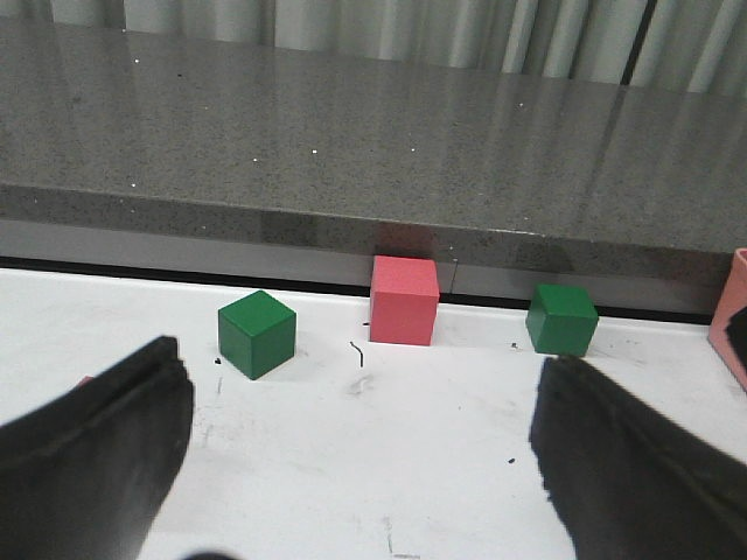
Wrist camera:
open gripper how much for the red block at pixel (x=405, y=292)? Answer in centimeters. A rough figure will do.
6 centimetres

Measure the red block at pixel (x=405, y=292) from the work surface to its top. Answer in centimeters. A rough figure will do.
6 centimetres

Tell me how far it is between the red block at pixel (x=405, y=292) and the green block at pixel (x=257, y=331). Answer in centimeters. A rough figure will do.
13 centimetres

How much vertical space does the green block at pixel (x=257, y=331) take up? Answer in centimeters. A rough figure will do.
5 centimetres

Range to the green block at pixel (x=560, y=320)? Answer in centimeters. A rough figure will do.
53 centimetres

